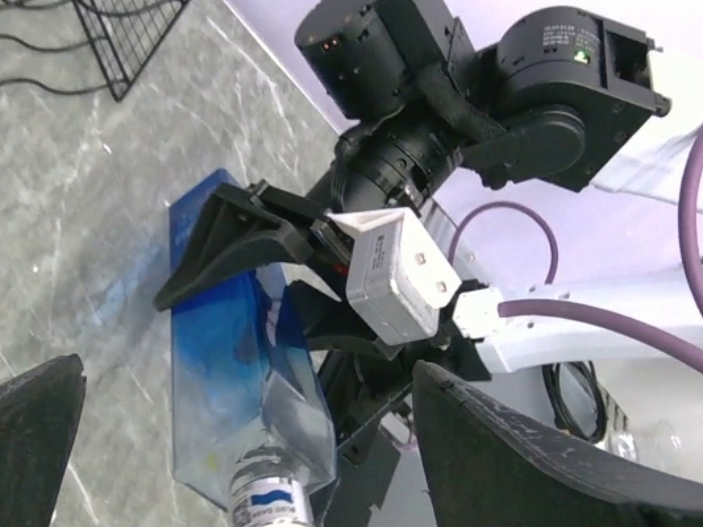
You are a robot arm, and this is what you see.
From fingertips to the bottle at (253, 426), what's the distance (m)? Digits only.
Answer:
0.113
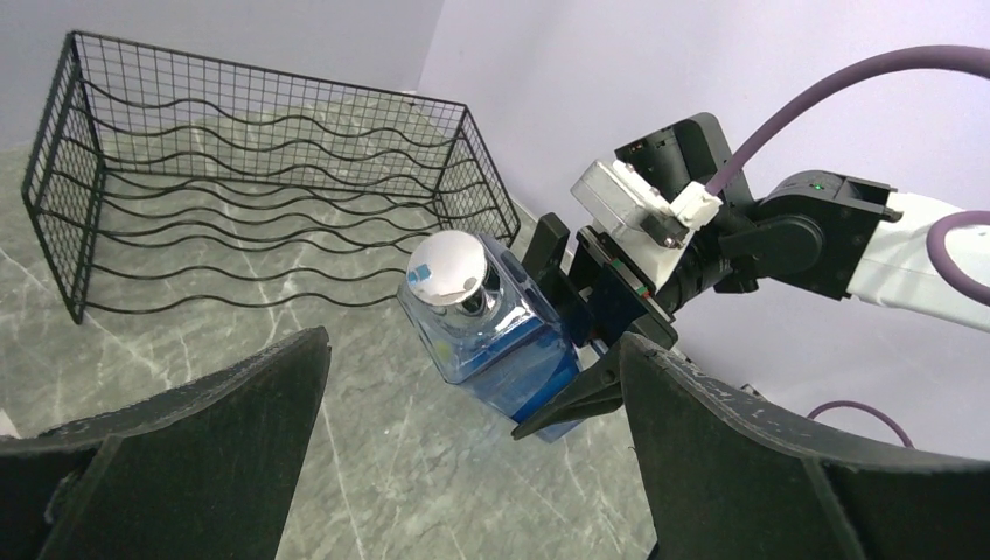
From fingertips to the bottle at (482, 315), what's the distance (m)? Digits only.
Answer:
0.068
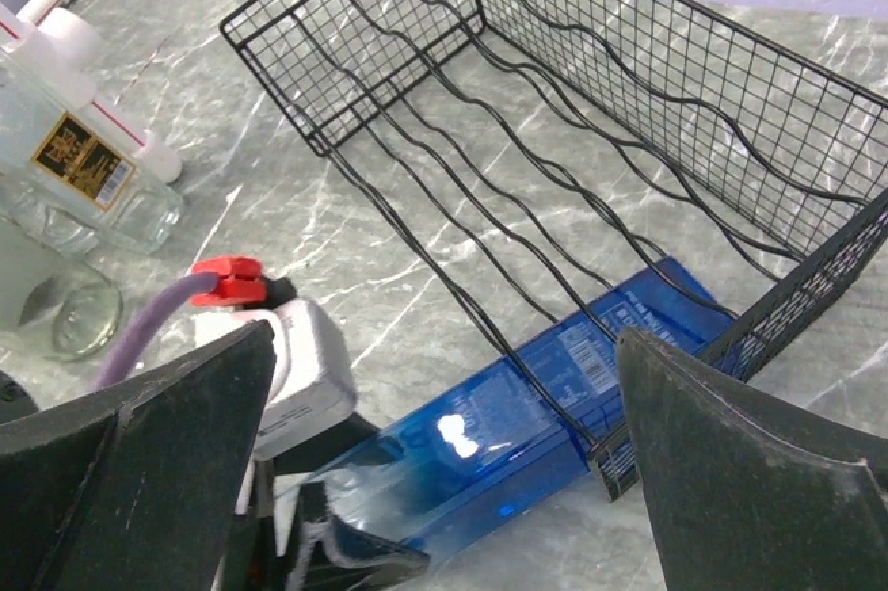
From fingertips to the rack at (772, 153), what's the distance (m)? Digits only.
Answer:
0.359
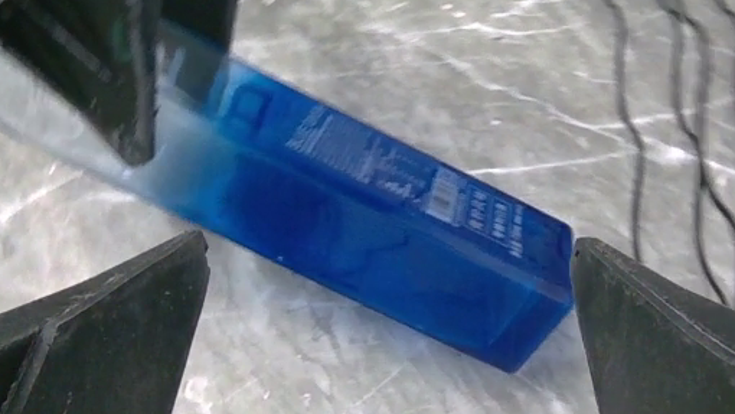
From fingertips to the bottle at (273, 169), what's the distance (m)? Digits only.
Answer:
0.122
